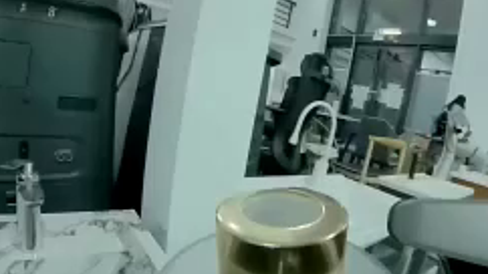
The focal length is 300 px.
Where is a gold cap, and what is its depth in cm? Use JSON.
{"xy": [283, 252], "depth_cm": 5.6}
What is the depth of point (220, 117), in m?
0.755
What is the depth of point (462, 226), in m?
0.137
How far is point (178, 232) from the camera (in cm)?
75.5
